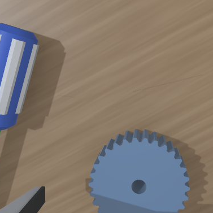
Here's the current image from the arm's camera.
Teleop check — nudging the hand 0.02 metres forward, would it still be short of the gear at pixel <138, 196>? nope
